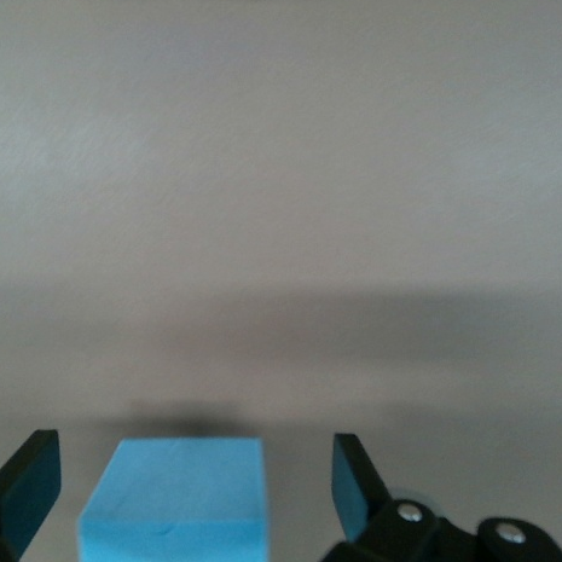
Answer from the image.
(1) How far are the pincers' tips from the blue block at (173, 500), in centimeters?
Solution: 2.1 cm.
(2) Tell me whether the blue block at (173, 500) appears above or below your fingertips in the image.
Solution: Below.
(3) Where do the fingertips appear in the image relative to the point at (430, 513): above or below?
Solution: Above.
